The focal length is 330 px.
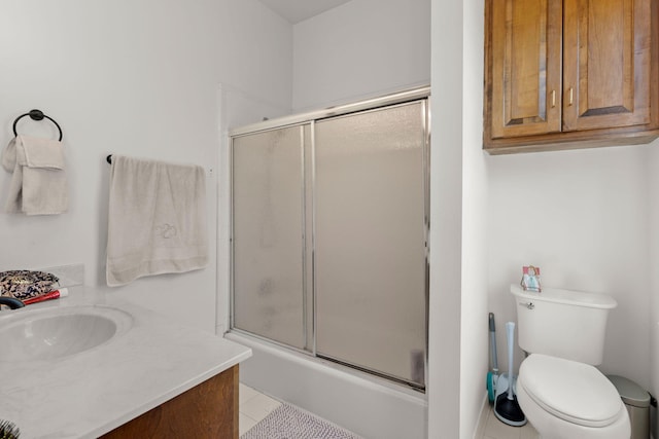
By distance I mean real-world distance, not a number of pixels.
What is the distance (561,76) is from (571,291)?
1108mm

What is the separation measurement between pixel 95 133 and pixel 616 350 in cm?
284

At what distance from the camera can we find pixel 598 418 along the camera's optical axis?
45.8 inches

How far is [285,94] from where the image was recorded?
8.95 ft

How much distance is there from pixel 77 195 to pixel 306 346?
138cm

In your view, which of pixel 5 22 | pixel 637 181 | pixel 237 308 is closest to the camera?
pixel 5 22

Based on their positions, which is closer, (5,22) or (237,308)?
(5,22)

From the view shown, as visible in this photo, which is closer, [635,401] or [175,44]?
[635,401]

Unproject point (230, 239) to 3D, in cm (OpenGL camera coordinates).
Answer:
(-67, -13, -224)

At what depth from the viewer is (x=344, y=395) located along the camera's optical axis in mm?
1676

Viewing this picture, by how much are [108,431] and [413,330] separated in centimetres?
127

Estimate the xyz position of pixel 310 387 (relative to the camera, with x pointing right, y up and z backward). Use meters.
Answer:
(-0.10, -0.91, -1.80)

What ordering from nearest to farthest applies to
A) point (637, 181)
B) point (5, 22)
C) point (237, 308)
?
point (5, 22)
point (637, 181)
point (237, 308)

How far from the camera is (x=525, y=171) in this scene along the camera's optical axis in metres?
1.92

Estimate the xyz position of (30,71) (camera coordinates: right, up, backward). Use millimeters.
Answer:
(-1240, 615, -1374)

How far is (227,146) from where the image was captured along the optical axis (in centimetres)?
221

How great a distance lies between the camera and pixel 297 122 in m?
1.93

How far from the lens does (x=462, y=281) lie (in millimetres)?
1258

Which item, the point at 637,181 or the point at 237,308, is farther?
the point at 237,308

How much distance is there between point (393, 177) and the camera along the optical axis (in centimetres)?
159

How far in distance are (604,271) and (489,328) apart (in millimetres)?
665

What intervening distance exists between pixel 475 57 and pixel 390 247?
931 mm

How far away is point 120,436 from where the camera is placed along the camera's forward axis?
1.89ft
